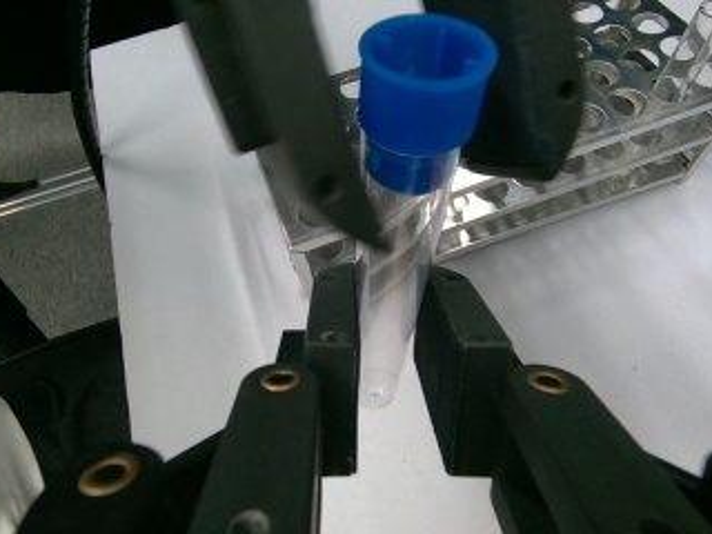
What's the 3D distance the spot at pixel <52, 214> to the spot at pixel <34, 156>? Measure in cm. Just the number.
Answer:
25.5
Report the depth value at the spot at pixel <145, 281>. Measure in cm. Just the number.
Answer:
29.8
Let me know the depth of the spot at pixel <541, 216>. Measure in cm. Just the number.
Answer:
28.2
